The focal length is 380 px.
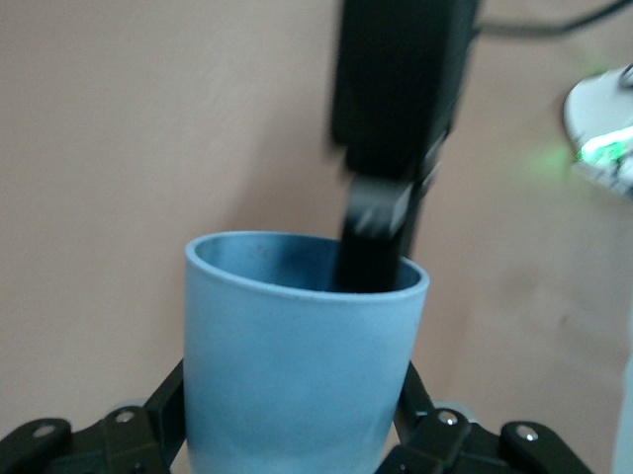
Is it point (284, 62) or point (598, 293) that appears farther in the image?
point (598, 293)

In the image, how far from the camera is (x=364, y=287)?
0.488 ft

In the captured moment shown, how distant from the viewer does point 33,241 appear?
40.2cm

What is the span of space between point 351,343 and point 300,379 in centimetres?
1.7

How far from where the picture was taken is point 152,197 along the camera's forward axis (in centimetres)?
44.6

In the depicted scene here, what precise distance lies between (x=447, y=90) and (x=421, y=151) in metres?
0.021

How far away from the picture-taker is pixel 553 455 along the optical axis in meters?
0.093

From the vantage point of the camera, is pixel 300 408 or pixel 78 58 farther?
pixel 78 58

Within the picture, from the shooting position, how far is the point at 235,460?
113 millimetres

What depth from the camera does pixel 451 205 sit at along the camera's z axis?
583 mm

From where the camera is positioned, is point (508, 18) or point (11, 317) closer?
point (11, 317)

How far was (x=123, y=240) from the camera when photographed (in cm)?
43.0

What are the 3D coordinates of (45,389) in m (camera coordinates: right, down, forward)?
(-0.280, 0.152, 0.389)

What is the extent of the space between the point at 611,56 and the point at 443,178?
501 mm

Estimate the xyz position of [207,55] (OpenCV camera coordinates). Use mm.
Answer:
(-144, -238, 489)

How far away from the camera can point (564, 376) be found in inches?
24.21

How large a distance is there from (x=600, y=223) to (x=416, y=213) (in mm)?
693

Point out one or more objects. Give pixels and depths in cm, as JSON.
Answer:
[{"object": "cup", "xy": [297, 366], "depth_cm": 10.2}]
